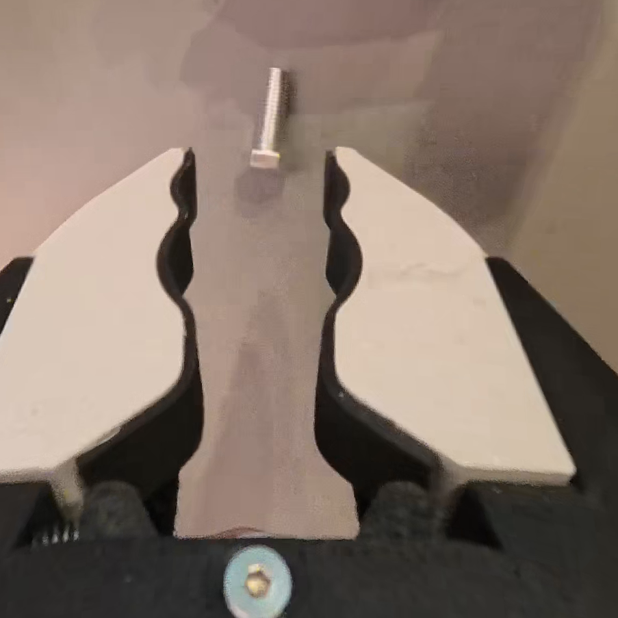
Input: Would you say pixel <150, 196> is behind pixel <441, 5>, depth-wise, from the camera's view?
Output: No.
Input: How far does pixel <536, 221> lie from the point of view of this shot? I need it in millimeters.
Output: 204
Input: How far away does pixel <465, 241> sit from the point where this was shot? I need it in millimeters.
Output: 98
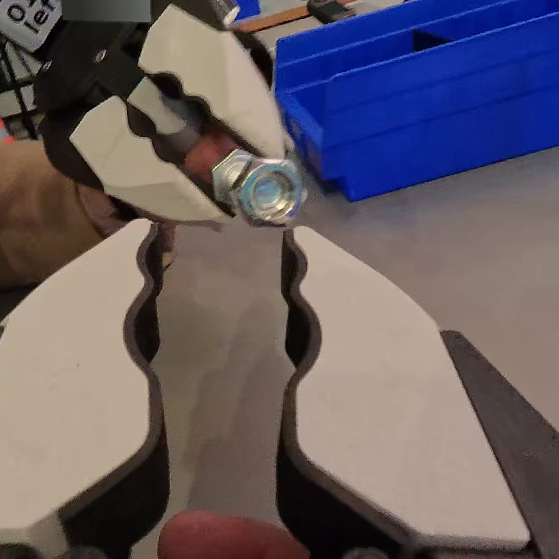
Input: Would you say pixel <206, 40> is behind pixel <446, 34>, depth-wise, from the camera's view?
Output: No.
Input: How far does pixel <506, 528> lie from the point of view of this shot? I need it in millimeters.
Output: 69
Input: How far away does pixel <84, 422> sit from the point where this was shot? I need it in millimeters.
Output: 74
